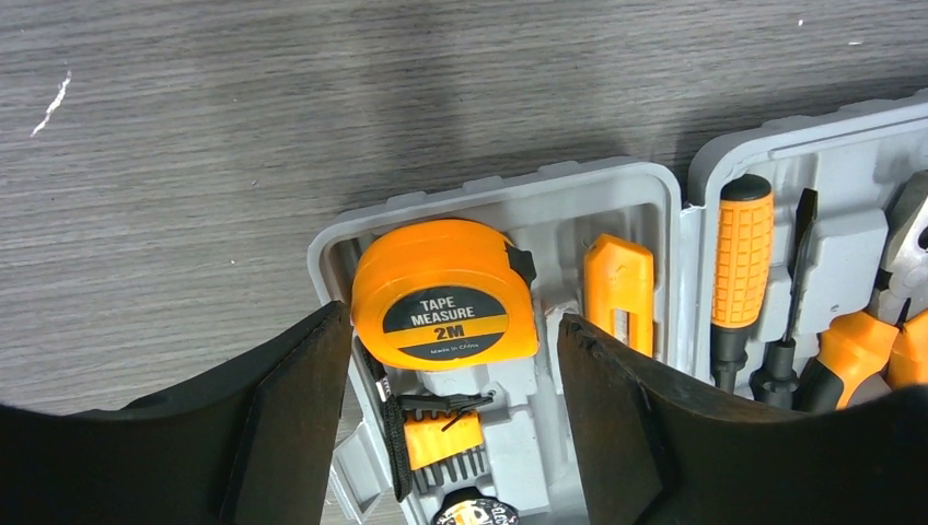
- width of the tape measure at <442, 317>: 5.5 cm
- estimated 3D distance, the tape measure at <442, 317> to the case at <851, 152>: 15.0 cm
